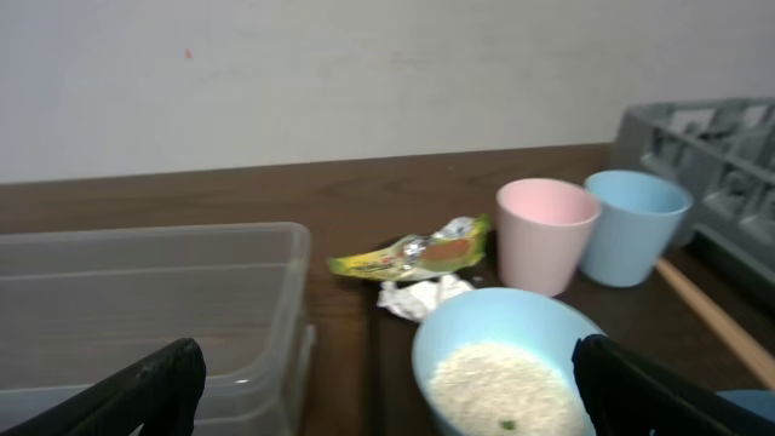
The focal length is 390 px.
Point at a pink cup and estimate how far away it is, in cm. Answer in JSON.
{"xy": [547, 207], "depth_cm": 33.9}
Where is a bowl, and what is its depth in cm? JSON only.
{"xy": [504, 315], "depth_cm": 27.5}
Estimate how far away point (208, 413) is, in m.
0.18
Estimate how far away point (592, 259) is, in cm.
33.8
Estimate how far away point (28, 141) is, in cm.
56.0
